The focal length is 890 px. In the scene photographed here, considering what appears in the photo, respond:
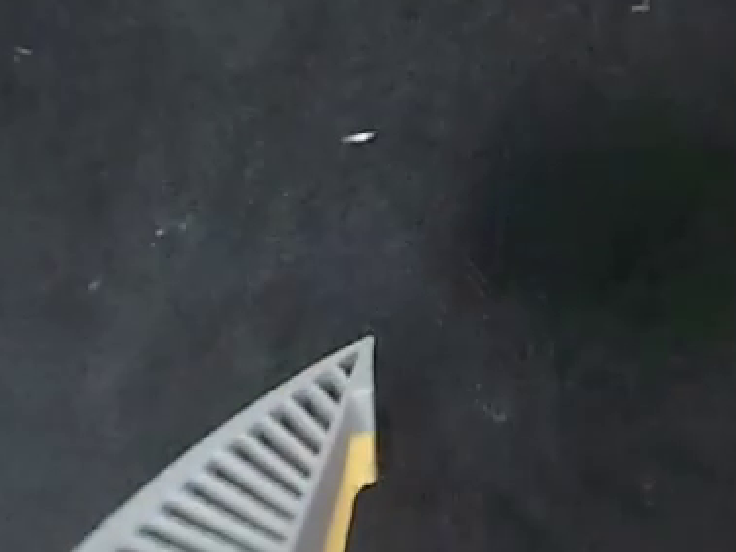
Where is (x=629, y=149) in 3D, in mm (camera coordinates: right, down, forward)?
(38, -18, 126)

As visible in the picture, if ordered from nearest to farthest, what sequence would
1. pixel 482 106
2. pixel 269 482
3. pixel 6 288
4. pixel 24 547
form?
1. pixel 269 482
2. pixel 482 106
3. pixel 6 288
4. pixel 24 547

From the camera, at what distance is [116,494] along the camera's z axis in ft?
0.540

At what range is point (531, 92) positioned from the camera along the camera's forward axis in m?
0.123

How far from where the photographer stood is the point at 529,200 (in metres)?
0.131

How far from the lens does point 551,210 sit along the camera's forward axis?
132 millimetres

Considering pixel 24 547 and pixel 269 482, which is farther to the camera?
pixel 24 547

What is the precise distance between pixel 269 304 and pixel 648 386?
0.064 m

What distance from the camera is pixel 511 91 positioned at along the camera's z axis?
123 mm

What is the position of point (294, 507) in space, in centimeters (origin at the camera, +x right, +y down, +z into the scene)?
(-0.8, 2.5, 9.9)

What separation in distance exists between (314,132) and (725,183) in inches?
2.39

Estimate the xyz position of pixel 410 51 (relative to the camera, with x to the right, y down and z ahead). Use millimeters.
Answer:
(6, -31, 122)

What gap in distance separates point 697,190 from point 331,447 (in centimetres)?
6.6

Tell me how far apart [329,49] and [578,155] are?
0.039m

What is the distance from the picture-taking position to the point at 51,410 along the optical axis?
15.6 centimetres

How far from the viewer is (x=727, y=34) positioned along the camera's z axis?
0.384 feet

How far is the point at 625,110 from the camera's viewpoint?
12.3cm

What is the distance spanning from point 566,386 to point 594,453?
1.5 cm

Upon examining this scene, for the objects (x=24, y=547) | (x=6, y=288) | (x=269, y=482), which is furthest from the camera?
(x=24, y=547)

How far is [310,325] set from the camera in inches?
5.69

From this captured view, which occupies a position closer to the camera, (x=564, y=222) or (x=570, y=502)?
(x=564, y=222)

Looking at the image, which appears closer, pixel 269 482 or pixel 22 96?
pixel 269 482
